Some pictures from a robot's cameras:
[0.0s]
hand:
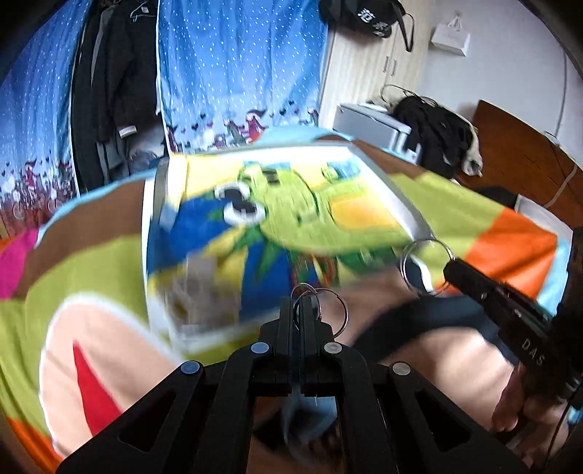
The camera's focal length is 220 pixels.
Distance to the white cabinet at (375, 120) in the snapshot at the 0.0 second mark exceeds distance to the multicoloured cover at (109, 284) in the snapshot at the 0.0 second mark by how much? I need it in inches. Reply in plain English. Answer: My estimate is 21.9in.
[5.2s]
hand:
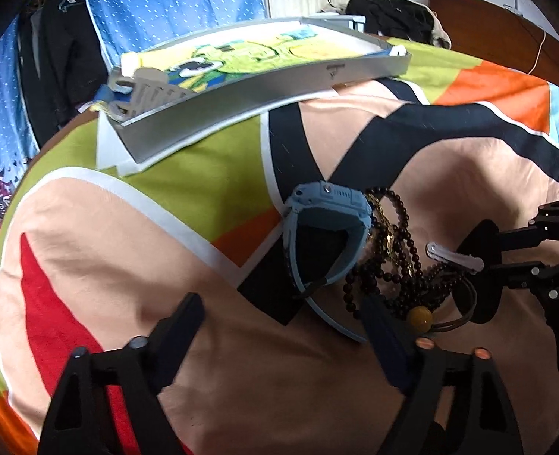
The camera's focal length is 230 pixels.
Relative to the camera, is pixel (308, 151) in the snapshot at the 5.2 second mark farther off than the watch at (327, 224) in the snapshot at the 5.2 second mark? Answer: yes
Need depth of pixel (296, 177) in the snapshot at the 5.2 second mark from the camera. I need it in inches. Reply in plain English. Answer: Somewhere near 6.6in.
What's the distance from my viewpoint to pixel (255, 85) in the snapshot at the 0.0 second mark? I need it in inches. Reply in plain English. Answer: Somewhere near 26.8in.
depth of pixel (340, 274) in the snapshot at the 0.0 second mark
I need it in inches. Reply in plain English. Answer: Somewhere near 9.9in.
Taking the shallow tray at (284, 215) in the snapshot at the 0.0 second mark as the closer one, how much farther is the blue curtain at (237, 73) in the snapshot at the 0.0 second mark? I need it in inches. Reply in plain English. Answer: Estimated 13.5in.
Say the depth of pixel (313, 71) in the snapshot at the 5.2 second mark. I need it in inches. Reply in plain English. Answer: Looks like 6.2in.
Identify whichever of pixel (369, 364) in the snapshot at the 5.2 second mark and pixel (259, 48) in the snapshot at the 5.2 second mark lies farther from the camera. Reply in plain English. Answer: Pixel (259, 48) in the snapshot at the 5.2 second mark, it's more distant.
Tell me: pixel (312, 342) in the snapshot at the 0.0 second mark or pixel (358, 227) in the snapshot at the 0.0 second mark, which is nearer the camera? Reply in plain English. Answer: The closer one is pixel (312, 342) in the snapshot at the 0.0 second mark.
